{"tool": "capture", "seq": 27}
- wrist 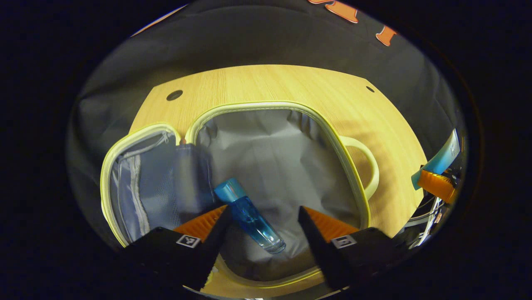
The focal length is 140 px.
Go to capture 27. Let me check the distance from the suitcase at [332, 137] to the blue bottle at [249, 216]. 179 millimeters
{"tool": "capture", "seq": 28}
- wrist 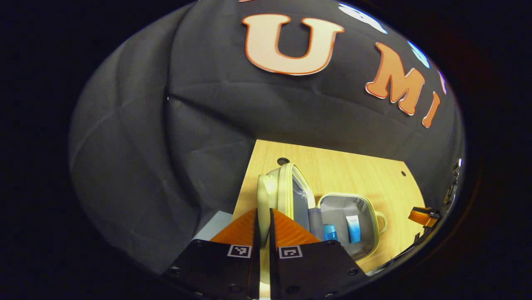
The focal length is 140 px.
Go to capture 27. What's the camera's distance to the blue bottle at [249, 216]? 150 millimeters
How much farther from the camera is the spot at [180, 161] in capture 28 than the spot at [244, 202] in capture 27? 433 millimeters
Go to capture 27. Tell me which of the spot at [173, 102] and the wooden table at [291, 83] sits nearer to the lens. The spot at [173, 102]
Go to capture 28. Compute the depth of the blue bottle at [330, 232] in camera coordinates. 289 millimeters
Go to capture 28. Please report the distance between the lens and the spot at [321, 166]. 589 millimeters
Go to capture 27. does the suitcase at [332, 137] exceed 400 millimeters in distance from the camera No
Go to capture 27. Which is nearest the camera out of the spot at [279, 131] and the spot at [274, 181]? The spot at [274, 181]
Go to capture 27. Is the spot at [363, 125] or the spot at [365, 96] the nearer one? The spot at [363, 125]
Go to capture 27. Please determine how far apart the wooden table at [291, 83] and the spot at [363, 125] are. 276 millimeters
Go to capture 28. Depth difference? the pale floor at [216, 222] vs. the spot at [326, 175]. 333 millimeters
